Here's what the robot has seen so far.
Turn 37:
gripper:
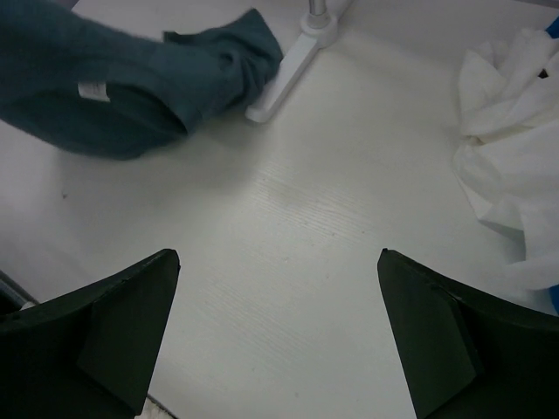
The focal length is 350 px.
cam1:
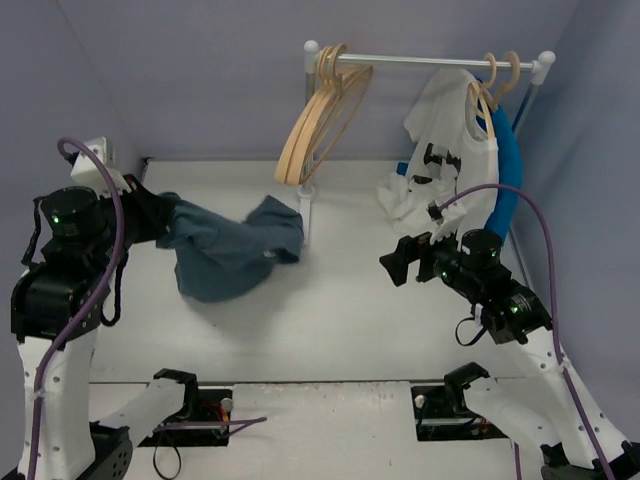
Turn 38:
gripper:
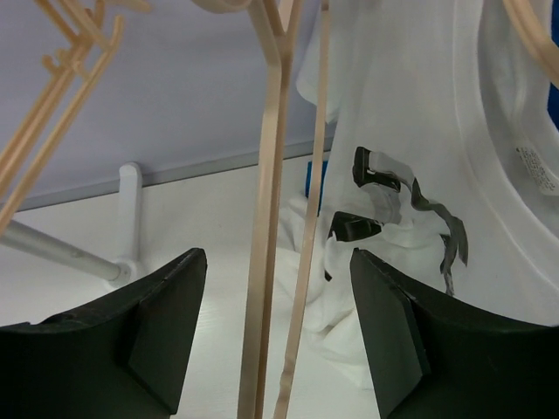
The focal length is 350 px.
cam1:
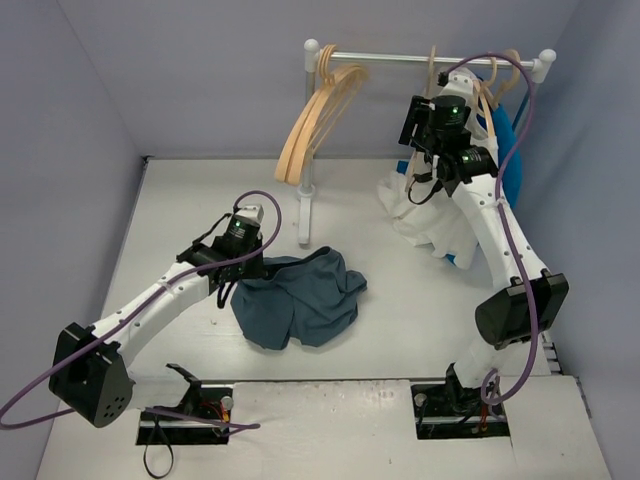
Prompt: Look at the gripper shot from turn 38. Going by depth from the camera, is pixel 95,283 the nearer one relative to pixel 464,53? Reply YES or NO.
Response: NO.

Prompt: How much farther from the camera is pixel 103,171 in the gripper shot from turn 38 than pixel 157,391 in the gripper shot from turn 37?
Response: 17 cm.

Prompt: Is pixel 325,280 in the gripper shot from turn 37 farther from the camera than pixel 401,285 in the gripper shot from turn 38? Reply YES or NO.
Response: YES.

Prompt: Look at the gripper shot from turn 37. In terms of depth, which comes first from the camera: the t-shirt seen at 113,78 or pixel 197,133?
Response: The t-shirt seen at 113,78.

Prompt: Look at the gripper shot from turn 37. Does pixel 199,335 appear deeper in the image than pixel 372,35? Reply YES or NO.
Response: NO.

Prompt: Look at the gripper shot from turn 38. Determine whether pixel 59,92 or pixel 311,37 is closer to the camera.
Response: Pixel 59,92.

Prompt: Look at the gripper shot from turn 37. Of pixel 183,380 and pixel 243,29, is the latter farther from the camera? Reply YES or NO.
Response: YES.

